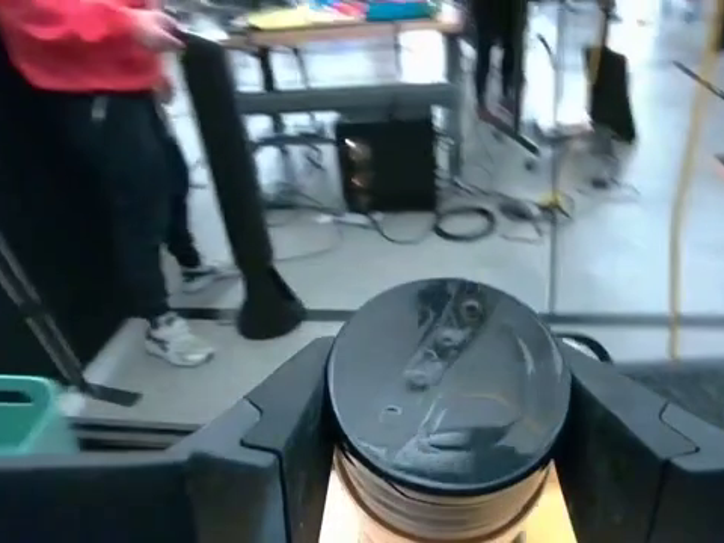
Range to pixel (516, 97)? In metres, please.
Maybe 2.771 metres.
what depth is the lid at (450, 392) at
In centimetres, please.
Approximately 8.2 centimetres.
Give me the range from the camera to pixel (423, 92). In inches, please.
Close to 88.3 inches.
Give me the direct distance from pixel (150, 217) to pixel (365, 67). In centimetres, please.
Estimated: 173.2 centimetres.
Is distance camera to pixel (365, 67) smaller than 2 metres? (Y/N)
N
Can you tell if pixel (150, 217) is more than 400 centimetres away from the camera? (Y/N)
N
